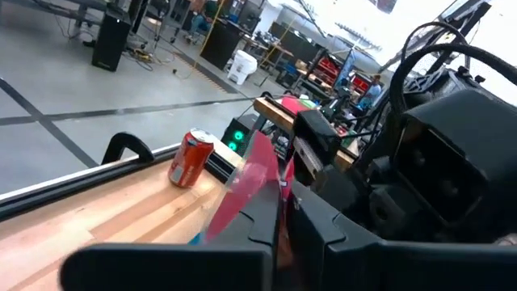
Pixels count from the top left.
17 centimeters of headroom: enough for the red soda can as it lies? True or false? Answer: true
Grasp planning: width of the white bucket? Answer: 39.6 centimeters
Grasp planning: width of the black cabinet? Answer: 55.8 centimeters
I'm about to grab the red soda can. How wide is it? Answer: 6.0 centimeters
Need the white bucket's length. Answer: 57.2 centimeters
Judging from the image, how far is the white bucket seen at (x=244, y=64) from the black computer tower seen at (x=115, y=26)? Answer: 266.4 centimeters
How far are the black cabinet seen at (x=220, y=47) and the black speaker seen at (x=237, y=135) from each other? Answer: 365.5 centimeters
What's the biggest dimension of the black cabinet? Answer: 88.2 centimeters
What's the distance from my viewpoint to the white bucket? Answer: 507.3 centimeters
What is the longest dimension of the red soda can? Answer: 13.0 centimeters
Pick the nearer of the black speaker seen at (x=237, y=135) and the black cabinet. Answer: the black speaker
